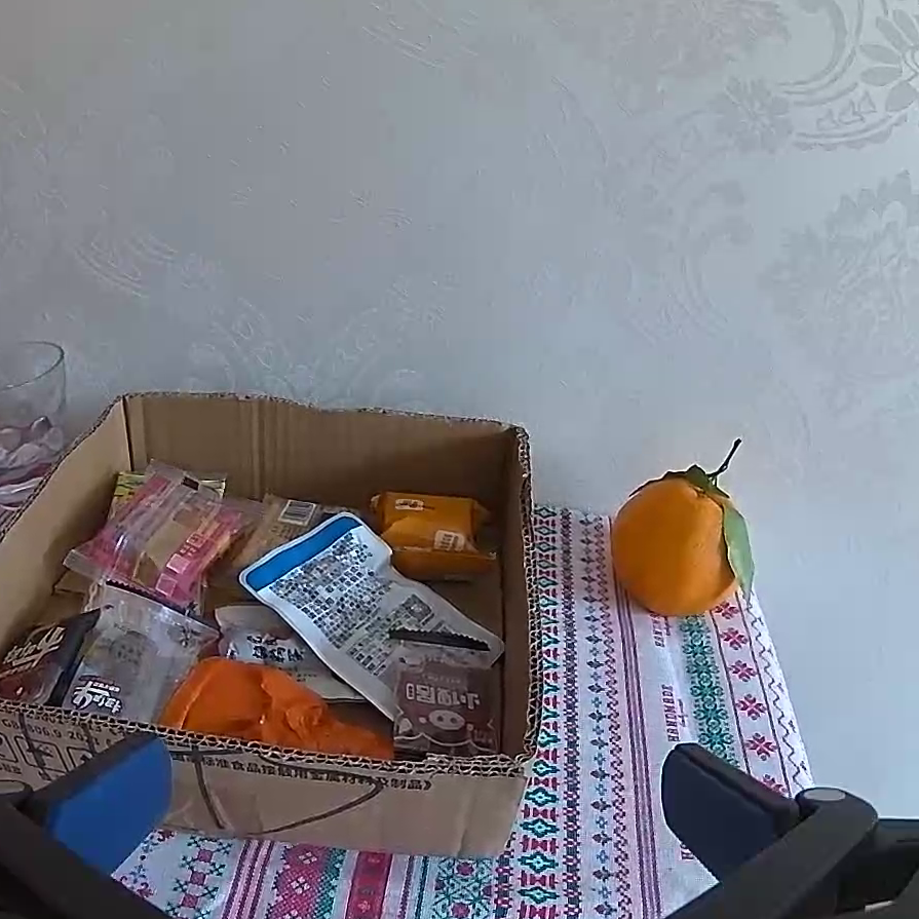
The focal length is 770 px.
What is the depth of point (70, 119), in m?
0.389
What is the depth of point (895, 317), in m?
0.408
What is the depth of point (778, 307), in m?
0.420
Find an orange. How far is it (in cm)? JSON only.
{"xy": [686, 544], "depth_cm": 41.0}
